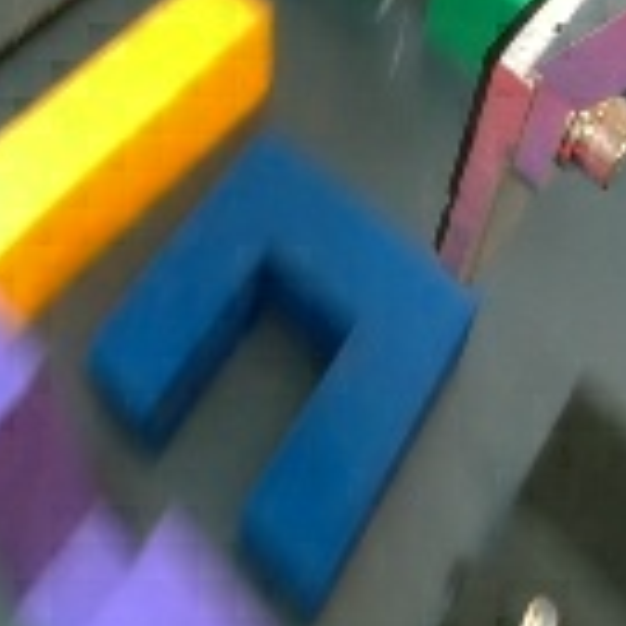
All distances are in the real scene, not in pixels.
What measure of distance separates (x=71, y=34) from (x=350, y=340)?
0.653 ft

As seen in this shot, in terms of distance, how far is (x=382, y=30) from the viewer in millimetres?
364

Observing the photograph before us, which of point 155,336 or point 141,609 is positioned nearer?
point 141,609

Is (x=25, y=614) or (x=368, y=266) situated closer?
(x=25, y=614)

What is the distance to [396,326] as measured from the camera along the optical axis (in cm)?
25.8

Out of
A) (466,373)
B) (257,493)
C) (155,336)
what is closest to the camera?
(257,493)

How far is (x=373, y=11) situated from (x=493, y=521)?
203 mm

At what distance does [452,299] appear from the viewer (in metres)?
0.26

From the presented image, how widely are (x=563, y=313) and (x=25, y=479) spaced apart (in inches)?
8.37

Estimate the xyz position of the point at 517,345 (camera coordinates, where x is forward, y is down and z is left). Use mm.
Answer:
(294, 9, -80)

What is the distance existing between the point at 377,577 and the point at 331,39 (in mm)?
200

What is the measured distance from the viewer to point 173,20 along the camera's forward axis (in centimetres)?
30.4

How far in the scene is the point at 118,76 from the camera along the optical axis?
11.40 inches

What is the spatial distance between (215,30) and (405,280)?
117mm

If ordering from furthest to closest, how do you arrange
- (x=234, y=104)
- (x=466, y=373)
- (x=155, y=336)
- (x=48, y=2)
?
1. (x=48, y=2)
2. (x=234, y=104)
3. (x=466, y=373)
4. (x=155, y=336)

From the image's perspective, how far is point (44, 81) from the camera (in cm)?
33.7

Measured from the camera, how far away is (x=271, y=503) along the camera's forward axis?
22.9 centimetres

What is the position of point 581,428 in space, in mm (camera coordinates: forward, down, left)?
(246, 28, -87)

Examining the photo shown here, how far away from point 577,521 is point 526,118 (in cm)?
16.9

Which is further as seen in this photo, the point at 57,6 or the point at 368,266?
the point at 57,6

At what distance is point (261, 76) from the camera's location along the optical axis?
0.33 metres

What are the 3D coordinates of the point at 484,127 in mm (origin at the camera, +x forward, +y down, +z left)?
(114, -22, -27)

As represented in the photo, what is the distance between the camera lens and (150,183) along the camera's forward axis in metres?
0.30
